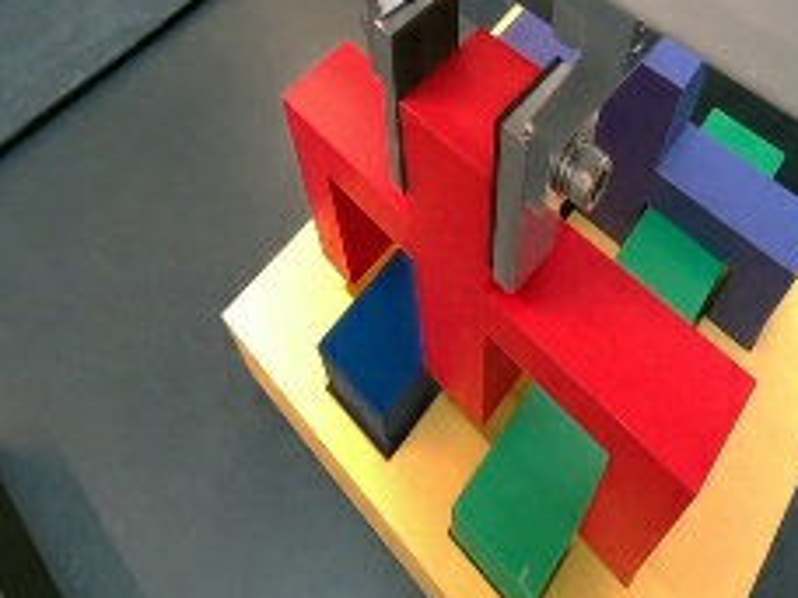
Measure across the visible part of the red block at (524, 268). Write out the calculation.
Real size ≈ 15.7 cm
Endpoints: (334, 52), (706, 475)
Apparent size = sqrt((706 - 334)^2 + (475 - 52)^2) = 563 px
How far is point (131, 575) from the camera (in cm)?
26.6
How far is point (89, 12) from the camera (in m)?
0.393
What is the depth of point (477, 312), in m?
0.161
